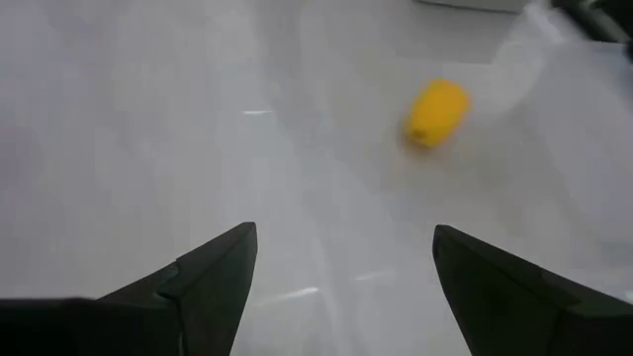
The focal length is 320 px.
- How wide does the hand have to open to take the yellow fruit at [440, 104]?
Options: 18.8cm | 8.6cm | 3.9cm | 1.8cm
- 3.9cm
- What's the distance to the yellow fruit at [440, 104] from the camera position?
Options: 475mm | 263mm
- 263mm
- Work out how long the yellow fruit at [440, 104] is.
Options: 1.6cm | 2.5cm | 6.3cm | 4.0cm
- 6.3cm
